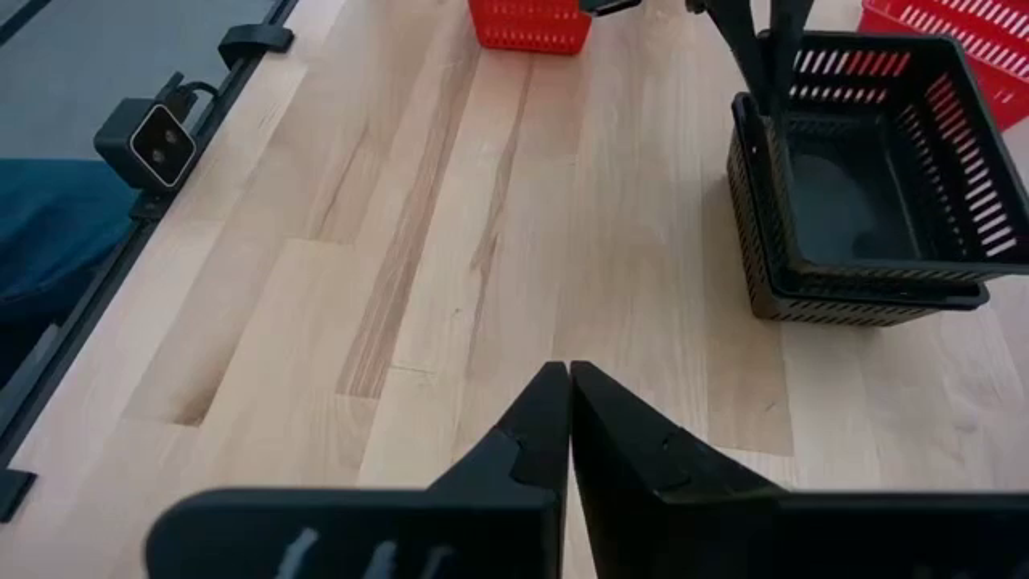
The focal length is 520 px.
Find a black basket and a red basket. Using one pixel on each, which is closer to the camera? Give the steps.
Black basket: at (897, 190), depth ≈ 33.4 cm
Red basket: at (520, 24), depth ≈ 41.7 cm
Comparison: 33.4 < 41.7
Answer: black basket
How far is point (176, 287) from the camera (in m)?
0.326
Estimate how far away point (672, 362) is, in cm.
30.8
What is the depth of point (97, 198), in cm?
66.7
